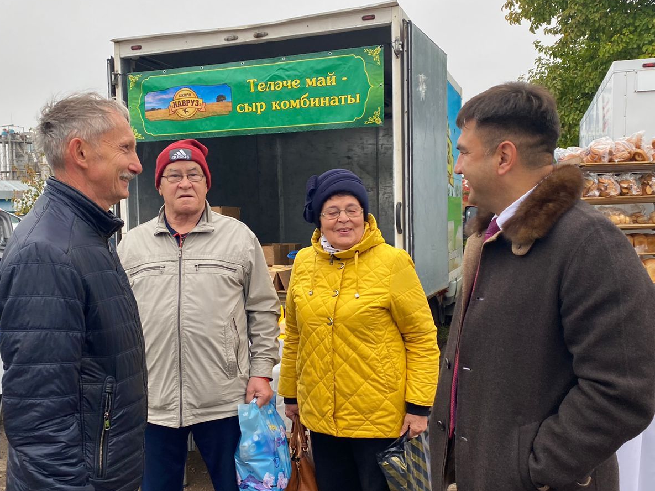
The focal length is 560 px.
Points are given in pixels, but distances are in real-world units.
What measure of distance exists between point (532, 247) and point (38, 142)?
1.42 meters

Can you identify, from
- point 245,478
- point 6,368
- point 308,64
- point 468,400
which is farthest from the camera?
point 308,64

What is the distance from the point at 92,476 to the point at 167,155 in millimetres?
1447

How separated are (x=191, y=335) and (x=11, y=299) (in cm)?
103

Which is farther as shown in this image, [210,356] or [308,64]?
[308,64]

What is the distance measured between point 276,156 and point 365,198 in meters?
4.66

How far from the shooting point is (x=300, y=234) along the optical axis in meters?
7.02

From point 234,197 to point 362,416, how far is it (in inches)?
177

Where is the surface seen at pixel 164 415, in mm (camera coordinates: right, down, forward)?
(-681, 708, 2291)

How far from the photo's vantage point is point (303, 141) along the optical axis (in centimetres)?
680

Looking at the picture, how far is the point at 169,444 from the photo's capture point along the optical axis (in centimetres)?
235

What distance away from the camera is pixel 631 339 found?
131cm

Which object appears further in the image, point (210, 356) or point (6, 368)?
point (210, 356)

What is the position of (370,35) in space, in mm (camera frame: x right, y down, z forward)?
(348, -1743, 4710)

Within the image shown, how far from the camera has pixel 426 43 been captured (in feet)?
15.2

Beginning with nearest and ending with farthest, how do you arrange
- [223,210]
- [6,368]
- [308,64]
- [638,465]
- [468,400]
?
1. [6,368]
2. [468,400]
3. [638,465]
4. [308,64]
5. [223,210]

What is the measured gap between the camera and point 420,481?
215 centimetres

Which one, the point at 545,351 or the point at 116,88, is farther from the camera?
the point at 116,88

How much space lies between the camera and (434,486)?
6.36ft

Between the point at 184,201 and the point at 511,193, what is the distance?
1.40 m

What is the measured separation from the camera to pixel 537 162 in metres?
1.54

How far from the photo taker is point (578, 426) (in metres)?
1.33

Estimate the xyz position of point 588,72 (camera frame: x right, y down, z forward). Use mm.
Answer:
(5468, -3640, 12192)
